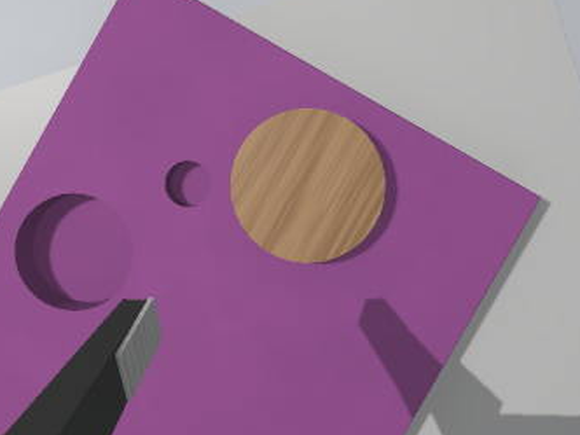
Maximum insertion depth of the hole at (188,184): 7 mm
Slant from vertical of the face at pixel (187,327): 90 degrees
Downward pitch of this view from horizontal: 82 degrees
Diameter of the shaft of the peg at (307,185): 53 mm
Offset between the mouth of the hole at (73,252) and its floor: 11 mm
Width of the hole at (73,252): 43 mm
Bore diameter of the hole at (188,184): 17 mm
